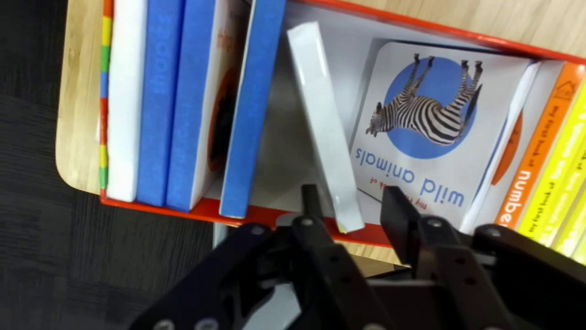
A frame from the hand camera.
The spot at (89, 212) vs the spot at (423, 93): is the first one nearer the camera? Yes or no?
No.

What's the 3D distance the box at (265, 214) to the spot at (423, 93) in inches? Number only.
4.5

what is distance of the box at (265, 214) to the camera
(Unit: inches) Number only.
7.0

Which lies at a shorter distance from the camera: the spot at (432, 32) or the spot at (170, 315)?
spot at (170, 315)

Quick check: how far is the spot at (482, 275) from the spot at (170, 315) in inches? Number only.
3.2

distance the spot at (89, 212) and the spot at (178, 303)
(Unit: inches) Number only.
48.2

